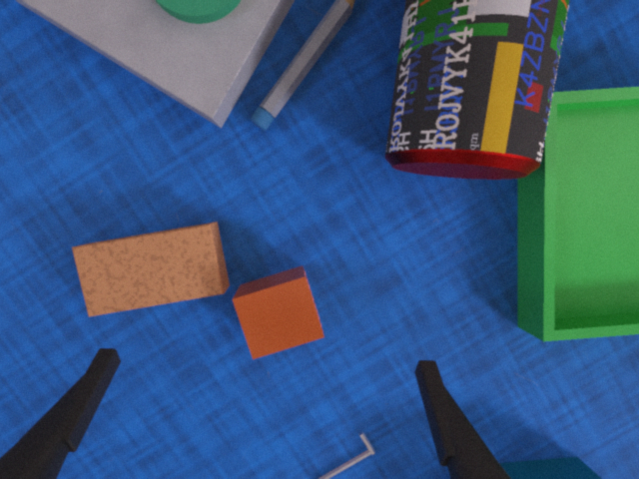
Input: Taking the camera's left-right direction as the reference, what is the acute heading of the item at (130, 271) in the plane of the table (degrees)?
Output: 9
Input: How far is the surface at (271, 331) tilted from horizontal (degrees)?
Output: 0
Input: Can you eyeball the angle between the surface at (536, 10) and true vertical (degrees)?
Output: 78
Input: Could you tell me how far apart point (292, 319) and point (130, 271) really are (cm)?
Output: 8.6
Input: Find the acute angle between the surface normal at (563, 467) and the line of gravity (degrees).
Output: 90
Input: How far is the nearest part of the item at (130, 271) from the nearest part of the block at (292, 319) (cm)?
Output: 0.6
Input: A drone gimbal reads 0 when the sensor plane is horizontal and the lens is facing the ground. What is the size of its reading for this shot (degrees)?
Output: 8
